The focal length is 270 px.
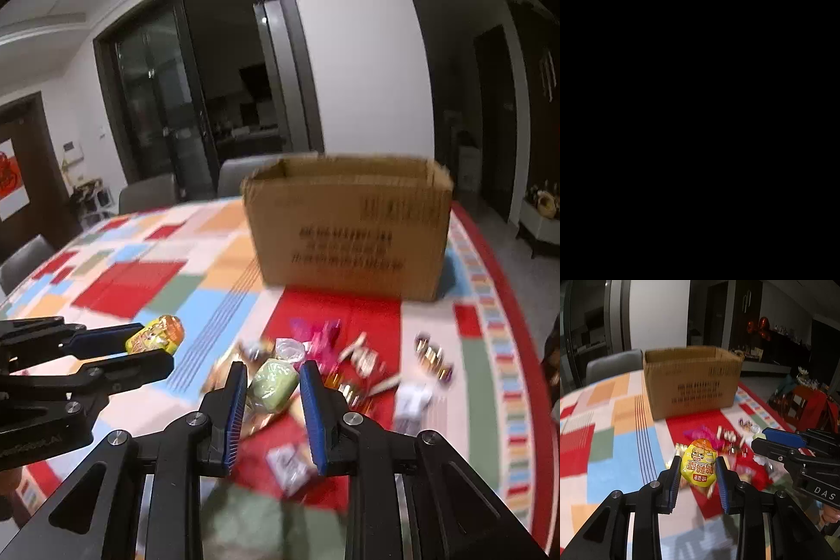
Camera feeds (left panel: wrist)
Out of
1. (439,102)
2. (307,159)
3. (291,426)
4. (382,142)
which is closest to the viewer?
(291,426)

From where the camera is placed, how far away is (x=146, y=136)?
5.378 feet

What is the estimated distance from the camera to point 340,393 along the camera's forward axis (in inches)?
3.64

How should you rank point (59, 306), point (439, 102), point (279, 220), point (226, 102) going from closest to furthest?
point (279, 220) < point (59, 306) < point (439, 102) < point (226, 102)

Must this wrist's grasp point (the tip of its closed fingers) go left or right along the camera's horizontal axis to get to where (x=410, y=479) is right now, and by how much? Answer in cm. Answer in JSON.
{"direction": "right", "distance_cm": 4.2}

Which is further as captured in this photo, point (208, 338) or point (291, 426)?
point (208, 338)

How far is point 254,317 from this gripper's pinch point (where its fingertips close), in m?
0.202

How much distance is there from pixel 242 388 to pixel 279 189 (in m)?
0.224

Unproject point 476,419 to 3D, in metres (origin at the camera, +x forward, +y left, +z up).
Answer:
(0.162, -0.176, -0.119)

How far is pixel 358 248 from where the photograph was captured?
28.2 cm

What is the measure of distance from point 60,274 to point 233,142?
3.212m

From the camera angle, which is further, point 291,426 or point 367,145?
point 367,145

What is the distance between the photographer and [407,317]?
0.282m

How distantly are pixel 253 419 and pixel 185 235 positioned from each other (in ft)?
1.628

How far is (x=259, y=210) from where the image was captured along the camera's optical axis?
0.982 ft

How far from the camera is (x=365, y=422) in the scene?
7.4 cm

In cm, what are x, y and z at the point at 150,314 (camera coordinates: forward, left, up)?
(36.7, 19.7, -5.0)

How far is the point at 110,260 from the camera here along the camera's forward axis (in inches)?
23.22

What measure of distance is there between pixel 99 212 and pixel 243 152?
2173mm

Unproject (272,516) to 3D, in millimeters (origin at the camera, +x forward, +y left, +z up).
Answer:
(137, 5, -173)

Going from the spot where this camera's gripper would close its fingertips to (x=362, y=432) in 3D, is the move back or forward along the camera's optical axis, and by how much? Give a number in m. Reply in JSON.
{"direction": "back", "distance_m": 0.059}

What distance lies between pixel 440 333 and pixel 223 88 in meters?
3.972

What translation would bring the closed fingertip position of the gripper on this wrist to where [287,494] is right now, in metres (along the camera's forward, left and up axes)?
(0.018, -0.009, -0.108)

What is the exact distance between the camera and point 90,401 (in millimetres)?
79

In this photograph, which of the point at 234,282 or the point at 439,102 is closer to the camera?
the point at 234,282

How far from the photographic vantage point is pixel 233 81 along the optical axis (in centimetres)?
288.0

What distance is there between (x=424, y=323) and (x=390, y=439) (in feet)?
0.793
